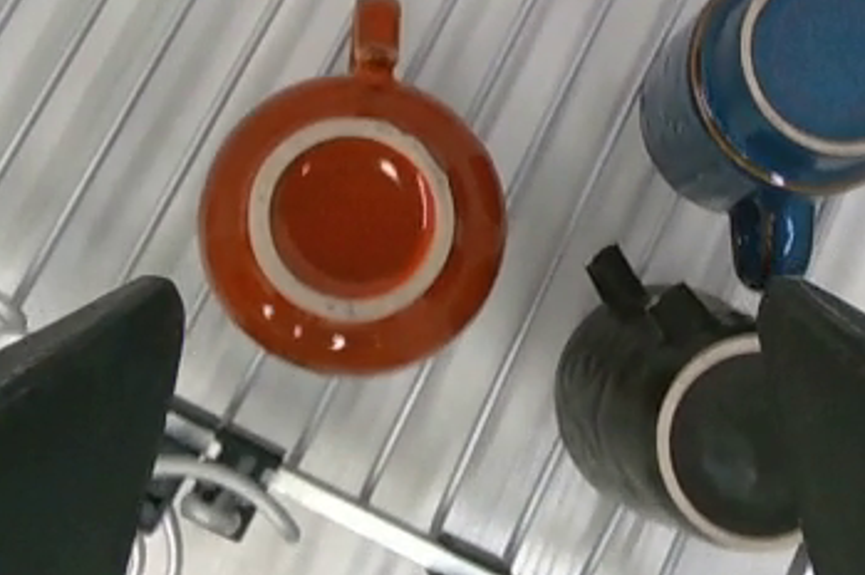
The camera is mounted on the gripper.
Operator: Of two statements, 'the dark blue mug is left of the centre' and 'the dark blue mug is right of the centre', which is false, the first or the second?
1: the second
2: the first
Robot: 2
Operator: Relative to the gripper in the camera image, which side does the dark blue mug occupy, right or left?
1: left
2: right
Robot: 2
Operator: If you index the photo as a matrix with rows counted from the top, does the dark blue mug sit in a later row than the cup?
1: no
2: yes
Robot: 1
